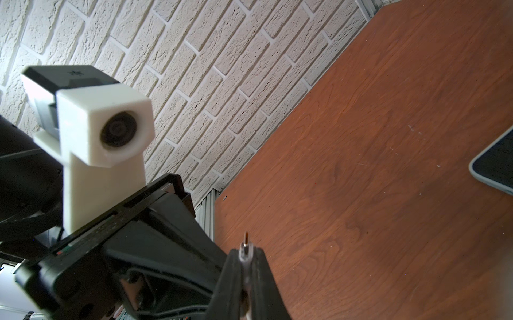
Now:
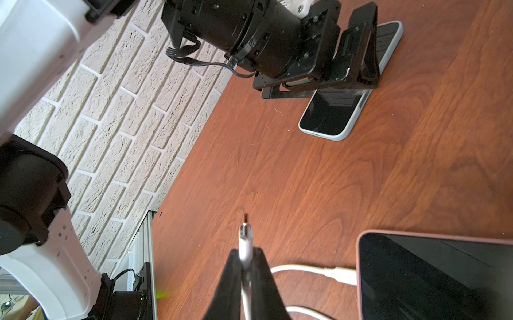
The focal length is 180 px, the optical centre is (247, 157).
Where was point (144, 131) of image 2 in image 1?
[225, 114]
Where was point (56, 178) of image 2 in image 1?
moved
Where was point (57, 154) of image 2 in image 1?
[153, 120]
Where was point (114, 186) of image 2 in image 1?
[190, 160]
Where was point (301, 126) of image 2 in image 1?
[475, 168]
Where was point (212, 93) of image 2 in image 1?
[299, 83]
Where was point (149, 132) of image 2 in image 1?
[228, 116]
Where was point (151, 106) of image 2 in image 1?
[236, 90]
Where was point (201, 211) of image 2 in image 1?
[275, 217]
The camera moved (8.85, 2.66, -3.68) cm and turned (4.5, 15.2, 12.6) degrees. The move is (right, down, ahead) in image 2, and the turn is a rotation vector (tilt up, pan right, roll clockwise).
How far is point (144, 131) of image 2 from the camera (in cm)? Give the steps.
In image 1: (225, 114)
Lens distortion: small
Corrected for the turn = (225, 114) rotated by (-4.5, -15.2, -12.6) degrees = (167, 138)
Parallax in x = 167 - 144 = 23 px
Pixels from centre = 167 - 247 = -80 px
Depth = (focal length * move right - pixels from centre * move ahead) / parallax = (180 * 8.85 - (-80) * (-3.68)) / 23 = (1593 - 294.4) / 23 = 1298.6 / 23 = 56.5 cm
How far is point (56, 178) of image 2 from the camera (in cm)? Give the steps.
In image 1: it moved, so can't triangulate
Depth: about 22.9 cm
